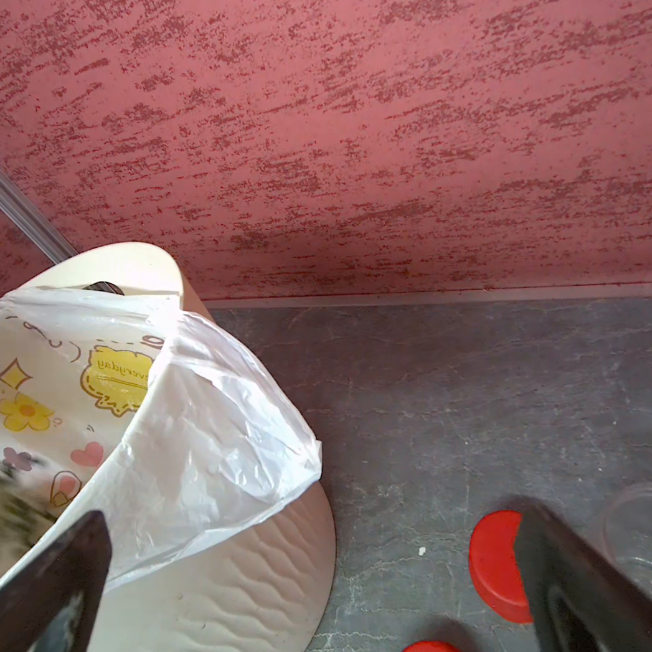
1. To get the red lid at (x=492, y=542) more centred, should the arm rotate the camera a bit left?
no
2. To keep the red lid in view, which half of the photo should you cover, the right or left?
left
